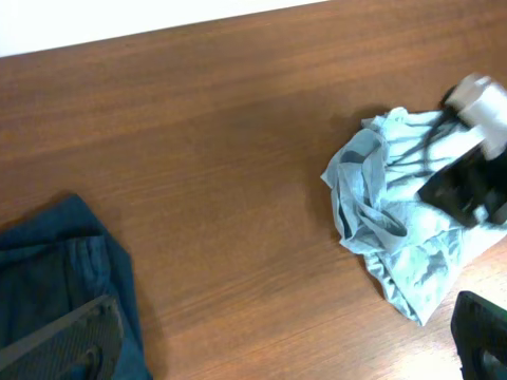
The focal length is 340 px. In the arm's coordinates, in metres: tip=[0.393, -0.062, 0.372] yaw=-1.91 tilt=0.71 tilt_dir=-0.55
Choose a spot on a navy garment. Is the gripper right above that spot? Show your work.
Navy garment: at (54, 263)
Where the gripper would land: (238, 279)
Offset right in the image ≈ -0.211 m
Offset up in the image ≈ 0.018 m
Image right, in the arm's axes = (cos(yaw), sin(yaw)) = (cos(-1.91), sin(-1.91)) = (-0.333, -0.943)
Image up, in the arm's axes = (-sin(yaw), cos(yaw)) = (0.943, -0.333)
Move = offset right * image right + offset up * image up = -0.211 * (-0.333, -0.943) + 0.018 * (0.943, -0.333) = (0.087, 0.193) m
New position = tip + move = (0.393, -0.062) + (0.087, 0.193) = (0.480, 0.131) m
Length of the move = sqrt(0.087^2 + 0.193^2) = 0.212 m
Lined up (within 0.02 m)? 0.212 >= 0.02, so no
